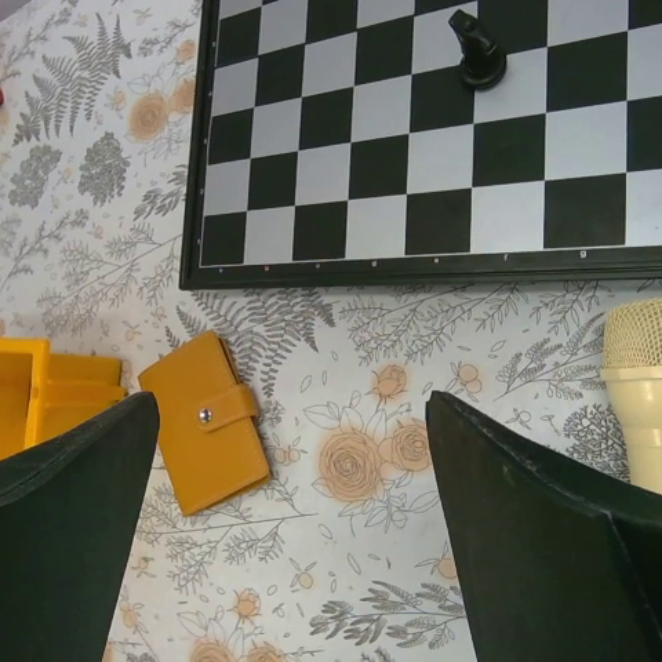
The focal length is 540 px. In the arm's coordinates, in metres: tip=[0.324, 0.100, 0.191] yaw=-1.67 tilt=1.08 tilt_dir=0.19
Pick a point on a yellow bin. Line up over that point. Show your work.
Yellow bin: at (8, 393)
Going straight down, the gripper lands at: (443, 412)
Error right in the image ~ -0.344 m
Error up in the image ~ 0.015 m
Image right, in the arm's axes = (cos(yaw), sin(yaw)) = (cos(-1.67), sin(-1.67)) = (-0.099, -0.995)
Image up, in the arm's axes = (-sin(yaw), cos(yaw)) = (0.995, -0.099)
Move = error right * image right + error up * image up = -0.344 * (-0.099, -0.995) + 0.015 * (0.995, -0.099) = (0.049, 0.341) m
New position = tip + move = (0.324, 0.100) + (0.049, 0.341) = (0.373, 0.441) m
Distance to move = sqrt(0.049**2 + 0.341**2) = 0.345 m
Already lined up (within 0.02 m)? 0.345 >= 0.02, so no
